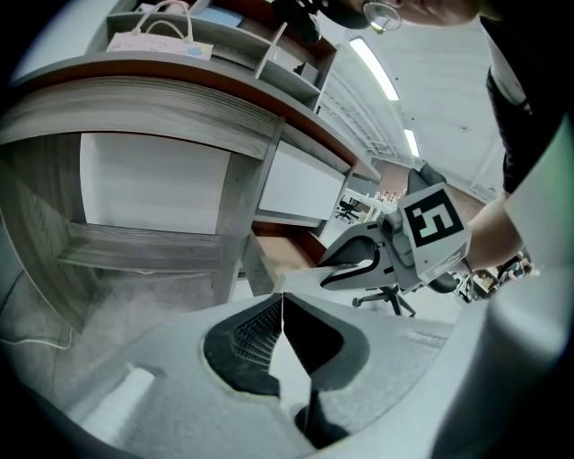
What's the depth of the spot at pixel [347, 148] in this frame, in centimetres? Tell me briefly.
The range from the camera to the spot at pixel [347, 148] is 21.0 centimetres.

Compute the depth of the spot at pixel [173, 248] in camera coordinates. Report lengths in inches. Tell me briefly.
In this image, the depth of the spot at pixel [173, 248] is roughly 15.7 inches.

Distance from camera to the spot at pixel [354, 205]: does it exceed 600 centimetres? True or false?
False.

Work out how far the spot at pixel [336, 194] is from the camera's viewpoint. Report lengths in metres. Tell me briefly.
Along the camera's viewing axis, the spot at pixel [336, 194] is 0.322 metres out.

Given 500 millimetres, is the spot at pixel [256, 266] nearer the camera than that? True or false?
True.

